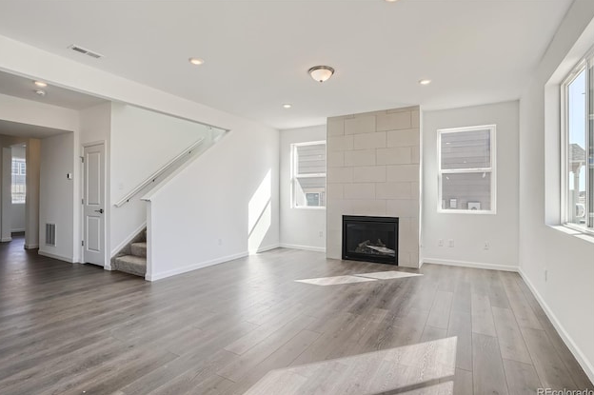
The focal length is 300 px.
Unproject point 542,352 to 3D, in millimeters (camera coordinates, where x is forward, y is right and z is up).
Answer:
(2302, 1889, -1197)

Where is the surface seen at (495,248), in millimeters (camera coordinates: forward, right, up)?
(4891, 3252, -844)

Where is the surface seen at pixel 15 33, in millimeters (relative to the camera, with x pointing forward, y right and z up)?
(2711, -2596, 1510)

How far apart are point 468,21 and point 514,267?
396 centimetres

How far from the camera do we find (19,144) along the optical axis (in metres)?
7.36

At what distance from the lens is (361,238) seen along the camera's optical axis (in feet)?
18.3

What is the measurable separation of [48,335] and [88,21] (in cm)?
272

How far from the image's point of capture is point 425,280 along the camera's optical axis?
426 centimetres

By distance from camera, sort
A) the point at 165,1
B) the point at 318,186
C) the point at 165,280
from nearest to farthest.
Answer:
the point at 165,1
the point at 165,280
the point at 318,186

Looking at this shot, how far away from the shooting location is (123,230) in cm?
501

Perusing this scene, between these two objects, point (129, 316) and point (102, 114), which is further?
point (102, 114)

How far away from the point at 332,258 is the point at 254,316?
9.84 ft

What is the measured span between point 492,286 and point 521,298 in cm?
44

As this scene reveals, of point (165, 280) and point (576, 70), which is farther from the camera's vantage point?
point (165, 280)

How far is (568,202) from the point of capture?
282 centimetres

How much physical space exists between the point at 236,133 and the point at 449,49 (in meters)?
3.81

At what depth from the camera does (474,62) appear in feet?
11.0

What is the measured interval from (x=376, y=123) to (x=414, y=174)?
1.14 metres

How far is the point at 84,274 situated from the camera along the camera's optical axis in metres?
4.51

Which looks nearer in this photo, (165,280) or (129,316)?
(129,316)

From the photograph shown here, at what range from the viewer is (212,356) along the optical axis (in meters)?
2.23

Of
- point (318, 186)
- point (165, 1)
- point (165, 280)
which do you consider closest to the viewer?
point (165, 1)

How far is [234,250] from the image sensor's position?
224 inches
